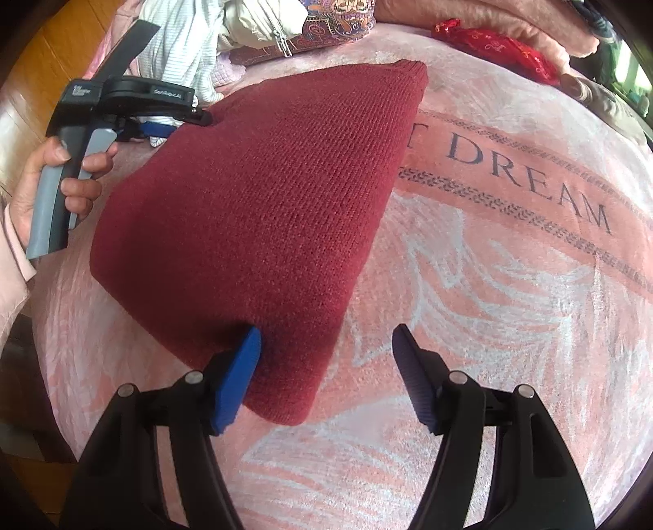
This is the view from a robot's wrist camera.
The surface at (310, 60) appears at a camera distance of 331 millimeters.
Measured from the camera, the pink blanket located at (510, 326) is 123 millimeters away.
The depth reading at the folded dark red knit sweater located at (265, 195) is 127 millimeters.
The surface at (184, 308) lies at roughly 121 millimeters from the camera.
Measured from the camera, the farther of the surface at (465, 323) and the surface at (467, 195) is the surface at (467, 195).
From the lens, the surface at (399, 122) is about 147 millimeters away.
